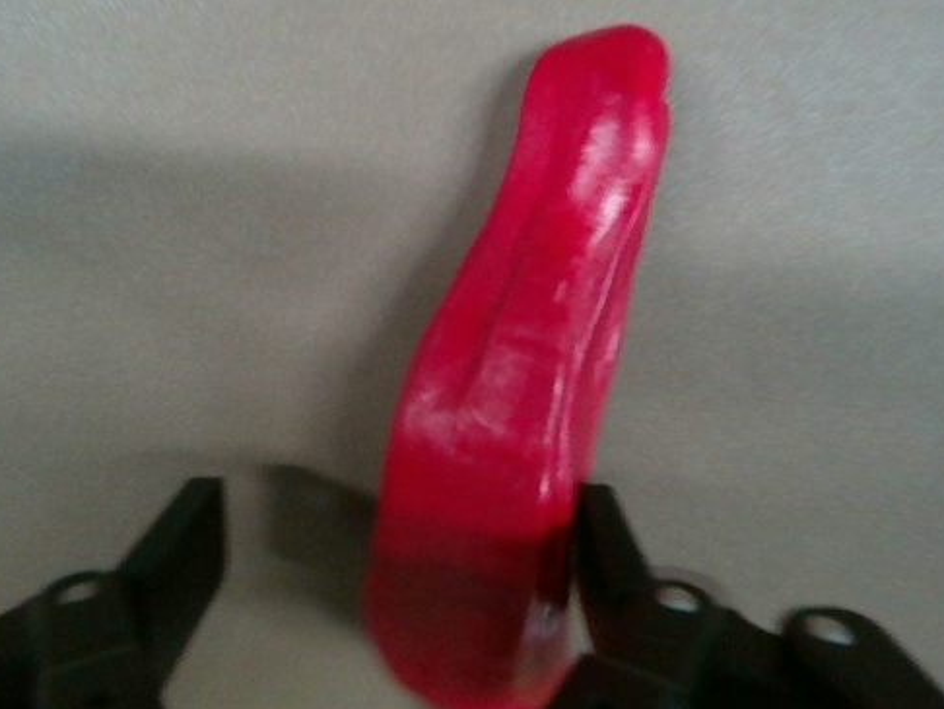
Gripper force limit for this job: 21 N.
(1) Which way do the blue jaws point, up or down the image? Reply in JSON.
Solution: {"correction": "The jaws are black, not blue", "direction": "up"}
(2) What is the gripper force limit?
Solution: 21 N
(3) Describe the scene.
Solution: A long, glossy red object that looks like a pepper lies on a plain greyish-beige surface. Two dark gripper jaws reach in from the bottom corners, with the right one by the object's lower end. The image is slightly blurry, and soft shadows fall across the surface.
(4) left/right distance from the fingertips to the pepper located at (529, 364)
(Unit: meters) Answer in a sentence.
Solution: Measured left/right from the fingertips, the pepper located at (529, 364) sits 0.025 metres to the right.
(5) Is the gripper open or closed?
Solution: Open, jaws apart
